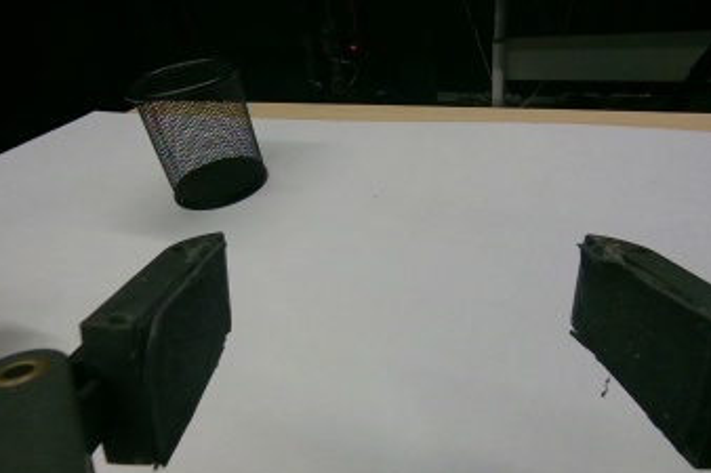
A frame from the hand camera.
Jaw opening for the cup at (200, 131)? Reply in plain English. The width across the cup at (200, 131) works out to 7.3 centimetres.
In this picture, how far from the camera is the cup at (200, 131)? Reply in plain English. The estimated depth of the cup at (200, 131) from the camera is 33.8 centimetres.
